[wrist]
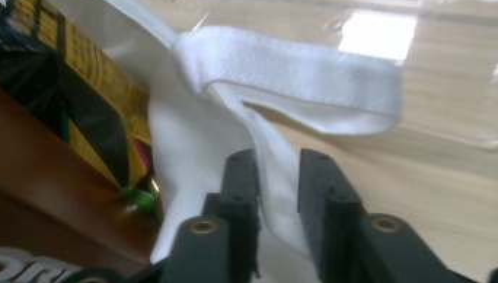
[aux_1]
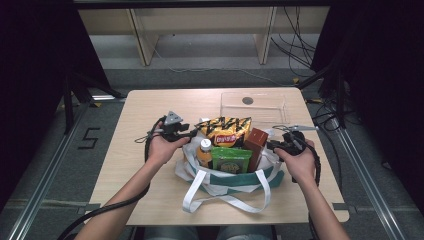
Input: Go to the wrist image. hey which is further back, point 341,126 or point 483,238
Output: Point 341,126.
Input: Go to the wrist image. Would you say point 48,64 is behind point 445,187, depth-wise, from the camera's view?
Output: No.
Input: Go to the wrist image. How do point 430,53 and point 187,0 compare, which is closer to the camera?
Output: Point 430,53.
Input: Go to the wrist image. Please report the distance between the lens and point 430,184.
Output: 17.6cm.
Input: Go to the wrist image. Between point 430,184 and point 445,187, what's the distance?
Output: 0.7cm.
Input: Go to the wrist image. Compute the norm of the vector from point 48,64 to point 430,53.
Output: 23.5cm.
